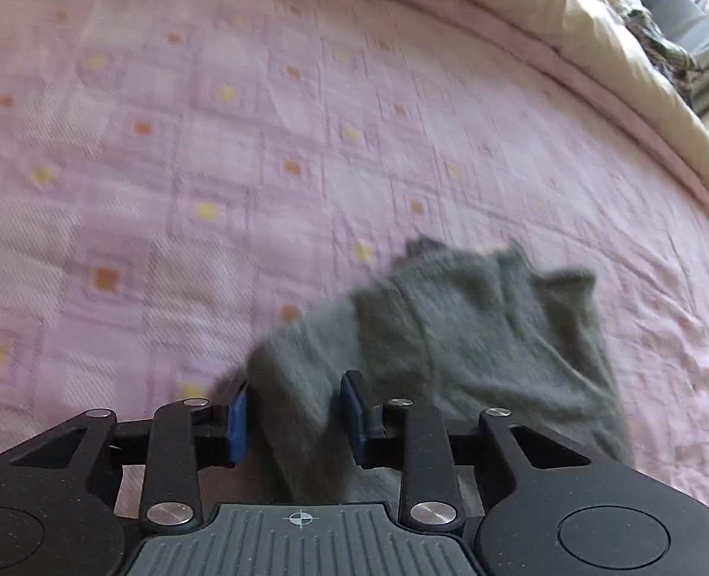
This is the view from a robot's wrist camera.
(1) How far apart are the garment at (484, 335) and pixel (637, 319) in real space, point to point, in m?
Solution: 0.278 meters
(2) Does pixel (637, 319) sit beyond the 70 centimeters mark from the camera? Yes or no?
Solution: no
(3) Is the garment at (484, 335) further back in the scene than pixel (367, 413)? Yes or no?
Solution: yes
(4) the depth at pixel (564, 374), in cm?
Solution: 19.9 centimeters
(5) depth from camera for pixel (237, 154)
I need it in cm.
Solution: 21.7 centimeters
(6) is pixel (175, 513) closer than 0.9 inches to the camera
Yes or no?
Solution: no
